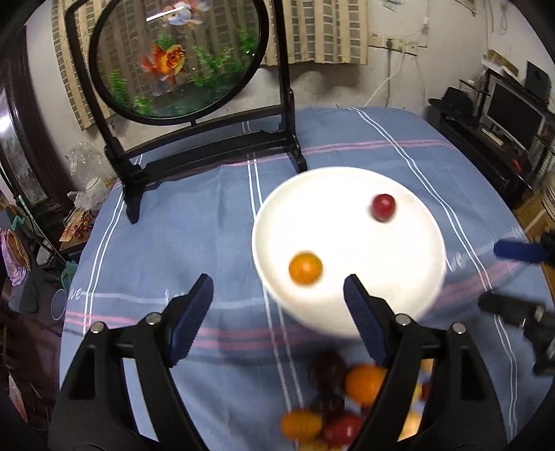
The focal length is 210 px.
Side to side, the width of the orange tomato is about 1.4in.
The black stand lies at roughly 14.9in from the camera.
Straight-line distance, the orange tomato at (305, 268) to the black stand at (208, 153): 11.3in.
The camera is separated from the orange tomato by 8.5in.
